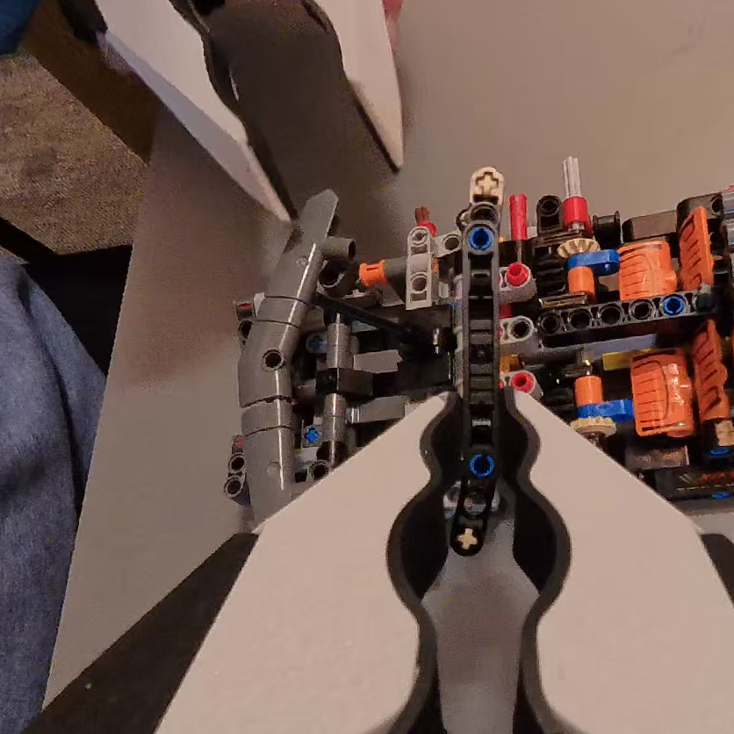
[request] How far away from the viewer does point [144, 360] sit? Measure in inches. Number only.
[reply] 11.5
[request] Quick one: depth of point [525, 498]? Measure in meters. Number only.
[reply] 0.098
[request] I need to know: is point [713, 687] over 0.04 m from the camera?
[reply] yep
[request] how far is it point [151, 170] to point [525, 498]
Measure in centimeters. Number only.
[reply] 27.8
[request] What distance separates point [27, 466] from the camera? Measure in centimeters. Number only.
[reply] 29.0
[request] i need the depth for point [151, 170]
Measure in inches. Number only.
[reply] 13.2
